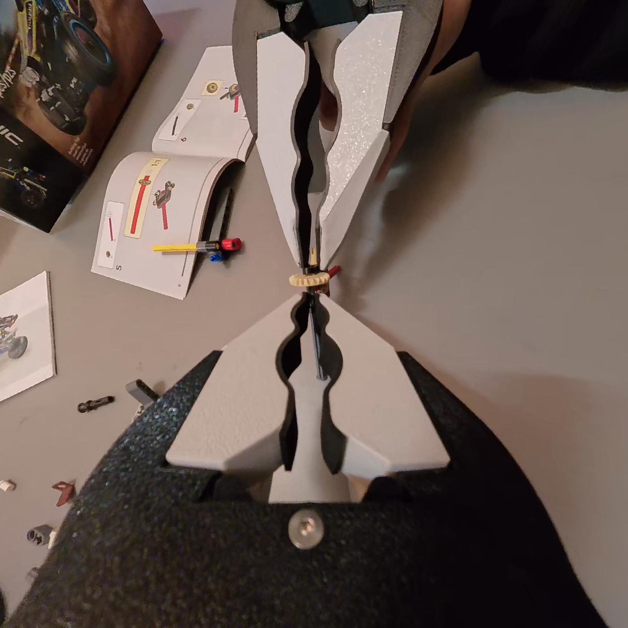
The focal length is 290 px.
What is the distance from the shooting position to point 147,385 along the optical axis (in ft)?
0.668

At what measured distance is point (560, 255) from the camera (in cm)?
17.0

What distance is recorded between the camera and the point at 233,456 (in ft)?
0.207

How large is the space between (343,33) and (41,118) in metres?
0.270

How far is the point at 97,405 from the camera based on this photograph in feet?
0.667

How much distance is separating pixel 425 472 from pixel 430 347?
117 millimetres

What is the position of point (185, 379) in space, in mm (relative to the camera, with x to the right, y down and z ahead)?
(-38, 20, 84)

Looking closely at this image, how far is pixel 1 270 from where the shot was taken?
0.281m

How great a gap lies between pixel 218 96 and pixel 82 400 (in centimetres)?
29.1

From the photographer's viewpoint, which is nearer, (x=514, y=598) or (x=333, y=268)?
(x=514, y=598)

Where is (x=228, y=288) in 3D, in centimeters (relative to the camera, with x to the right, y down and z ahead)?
(-6.3, -1.7, 21.5)

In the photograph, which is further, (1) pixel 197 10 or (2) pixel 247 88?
(1) pixel 197 10

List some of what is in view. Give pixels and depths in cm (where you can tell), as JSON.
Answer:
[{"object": "grey table", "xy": [507, 281], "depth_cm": 17.2}, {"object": "red stub", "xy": [333, 269]}]

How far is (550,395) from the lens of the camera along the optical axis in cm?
14.9

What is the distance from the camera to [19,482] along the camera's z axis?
0.201 meters

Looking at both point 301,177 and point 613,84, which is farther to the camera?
point 613,84

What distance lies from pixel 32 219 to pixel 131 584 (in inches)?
13.43

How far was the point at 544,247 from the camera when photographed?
0.571 ft
